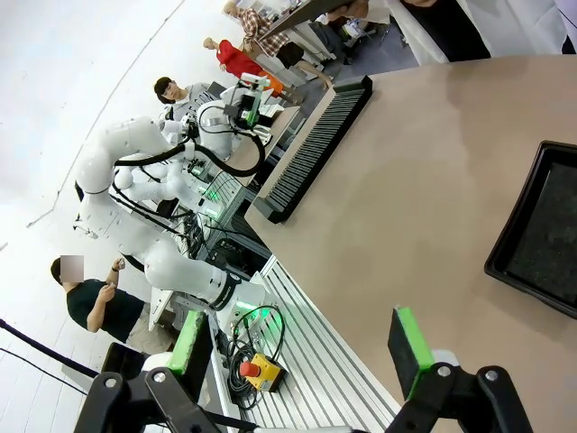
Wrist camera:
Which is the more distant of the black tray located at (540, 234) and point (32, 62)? point (32, 62)
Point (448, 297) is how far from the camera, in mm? about 375 mm
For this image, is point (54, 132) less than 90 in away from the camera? no
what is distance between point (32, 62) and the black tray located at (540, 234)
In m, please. about 5.721 m
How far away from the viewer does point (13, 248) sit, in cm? about 295.3 cm
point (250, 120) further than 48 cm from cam yes
